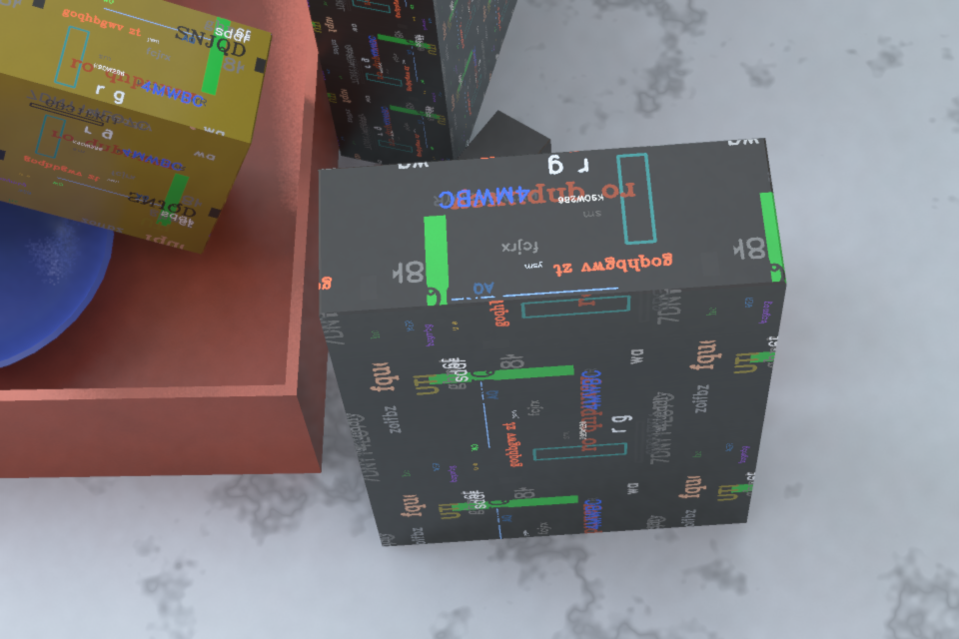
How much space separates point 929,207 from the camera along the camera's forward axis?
2.824 feet

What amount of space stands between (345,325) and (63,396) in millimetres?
179

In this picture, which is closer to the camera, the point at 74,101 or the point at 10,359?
the point at 74,101

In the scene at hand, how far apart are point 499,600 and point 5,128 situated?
0.934ft

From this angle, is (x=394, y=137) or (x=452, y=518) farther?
(x=394, y=137)

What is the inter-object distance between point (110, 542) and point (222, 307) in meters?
0.12

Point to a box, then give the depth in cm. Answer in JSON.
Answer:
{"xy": [553, 336], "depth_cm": 63.9}

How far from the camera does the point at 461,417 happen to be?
0.69m

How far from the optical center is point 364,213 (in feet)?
2.09

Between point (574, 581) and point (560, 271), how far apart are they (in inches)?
8.05

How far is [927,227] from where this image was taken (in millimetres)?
856

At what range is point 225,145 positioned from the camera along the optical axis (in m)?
0.78

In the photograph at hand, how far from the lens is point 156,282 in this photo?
862 mm

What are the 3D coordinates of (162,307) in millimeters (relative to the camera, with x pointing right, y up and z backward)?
(-144, 6, -855)

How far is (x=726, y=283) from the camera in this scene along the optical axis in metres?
0.62

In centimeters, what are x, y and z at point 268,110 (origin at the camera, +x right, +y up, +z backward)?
(-10.2, 10.1, -90.5)

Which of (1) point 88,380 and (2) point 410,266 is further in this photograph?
(1) point 88,380

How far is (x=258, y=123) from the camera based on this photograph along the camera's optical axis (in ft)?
2.96
